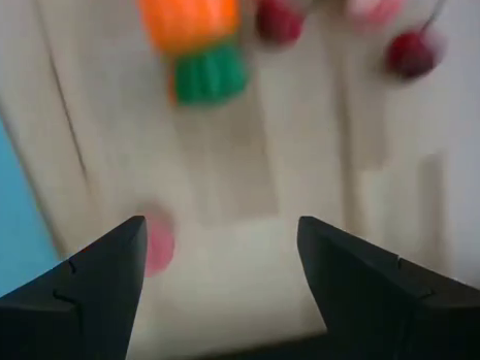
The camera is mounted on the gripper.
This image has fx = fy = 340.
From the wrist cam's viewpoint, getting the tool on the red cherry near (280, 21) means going up.
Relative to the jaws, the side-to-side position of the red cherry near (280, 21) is 2.2 cm to the right.
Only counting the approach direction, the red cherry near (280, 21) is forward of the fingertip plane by 5.3 cm.
